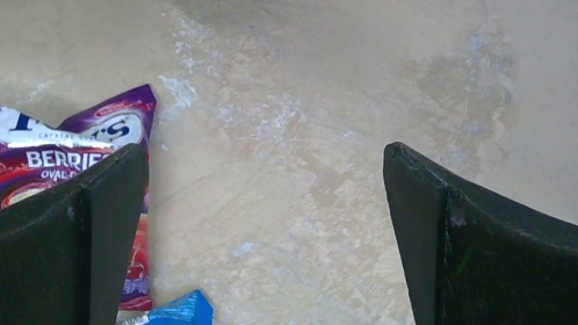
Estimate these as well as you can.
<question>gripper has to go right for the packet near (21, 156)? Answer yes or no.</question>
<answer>No</answer>
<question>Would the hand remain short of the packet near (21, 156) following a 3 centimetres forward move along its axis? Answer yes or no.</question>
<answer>Yes</answer>
